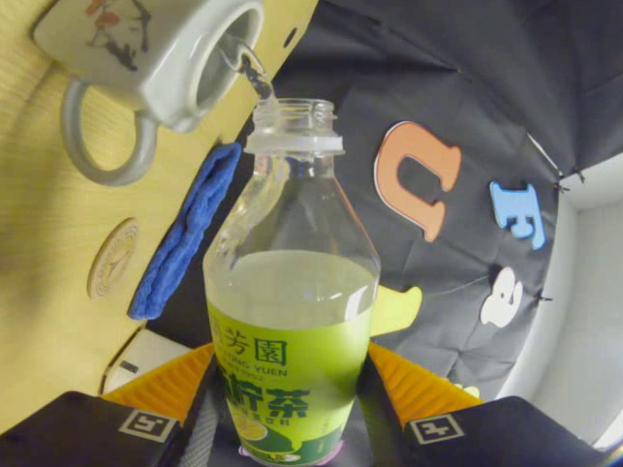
- Distance of the round coaster at pixel (112, 258) from the lens? A rough figure will do. Answer in a sentence.
- Along the camera's viewing axis, the round coaster at pixel (112, 258) is 0.27 m out.
- please estimate depth for the blue cloth at pixel (185, 230)
A rough figure will do. Answer in a sentence.
- Relative to the camera, the blue cloth at pixel (185, 230) sits at a depth of 0.48 m.
- camera to the point at (97, 121) distance pls
A rough figure will do. Answer in a sentence.
- The picture puts the point at (97, 121) at a depth of 0.13 m.
